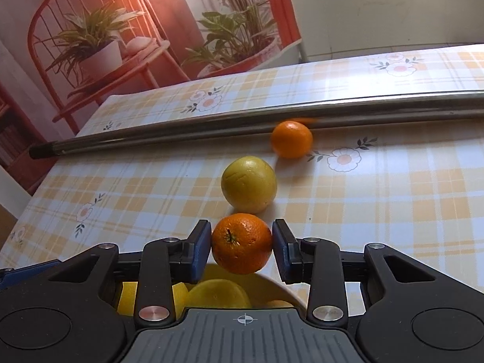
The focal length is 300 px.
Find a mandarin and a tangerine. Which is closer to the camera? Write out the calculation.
Mandarin: at (291, 139), depth ~ 26.5 cm
Tangerine: at (242, 243), depth ~ 13.0 cm
Comparison: 13.0 < 26.5
Closer to the camera: tangerine
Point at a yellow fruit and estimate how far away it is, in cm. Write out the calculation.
Location: (248, 184)
Opposite edges: (231, 162), (267, 206)
Apparent size = sqrt((267 - 231)**2 + (206 - 162)**2) = 57 px
Real size ~ 4.6 cm
Distance from the camera = focal length * real size / apparent size = 300 * 4.6 / 57 = 24.2 cm
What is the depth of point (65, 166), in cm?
46.3
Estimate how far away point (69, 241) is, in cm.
31.9
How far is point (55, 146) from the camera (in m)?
0.488
